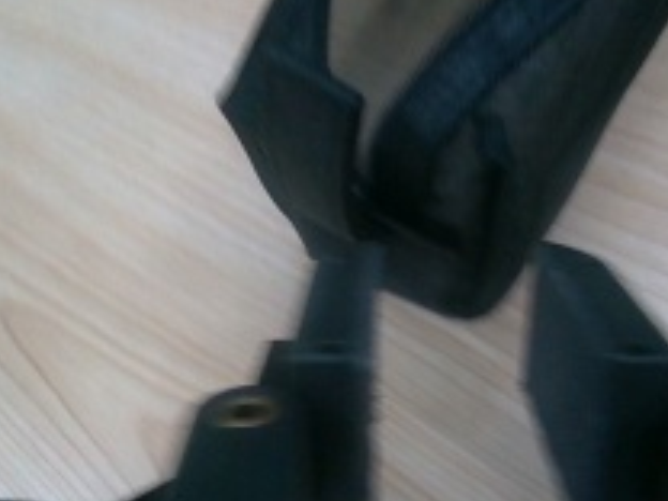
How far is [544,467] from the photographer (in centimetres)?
14.5

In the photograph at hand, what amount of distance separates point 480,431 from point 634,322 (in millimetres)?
80

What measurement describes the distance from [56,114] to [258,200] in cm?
8.2

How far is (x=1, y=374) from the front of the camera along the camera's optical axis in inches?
7.20

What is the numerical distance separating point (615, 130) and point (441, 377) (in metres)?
0.09

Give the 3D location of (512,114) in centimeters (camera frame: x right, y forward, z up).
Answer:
(2.7, 10.4, 2.1)

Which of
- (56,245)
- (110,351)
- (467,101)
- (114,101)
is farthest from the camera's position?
(114,101)

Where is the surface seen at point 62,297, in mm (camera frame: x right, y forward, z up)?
(-72, 192, -13)

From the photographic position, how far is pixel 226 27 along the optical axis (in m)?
0.24

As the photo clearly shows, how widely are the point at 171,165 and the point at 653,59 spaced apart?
146mm

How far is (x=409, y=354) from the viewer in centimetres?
16.5

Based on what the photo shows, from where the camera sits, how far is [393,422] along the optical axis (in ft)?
0.52

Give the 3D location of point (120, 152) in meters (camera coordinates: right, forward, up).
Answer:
(-0.065, 0.219, 0.030)

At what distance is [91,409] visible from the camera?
0.17m

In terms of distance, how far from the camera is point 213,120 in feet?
0.72

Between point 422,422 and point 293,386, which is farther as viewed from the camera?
point 422,422

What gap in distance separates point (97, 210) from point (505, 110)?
0.461 ft

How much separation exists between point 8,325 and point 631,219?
0.17m

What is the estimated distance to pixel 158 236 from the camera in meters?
0.20

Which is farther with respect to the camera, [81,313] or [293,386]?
[81,313]

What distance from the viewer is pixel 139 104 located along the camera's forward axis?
229 mm

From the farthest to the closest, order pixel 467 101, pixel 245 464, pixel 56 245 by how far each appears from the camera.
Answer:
pixel 56 245, pixel 467 101, pixel 245 464

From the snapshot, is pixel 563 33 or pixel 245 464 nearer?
pixel 245 464
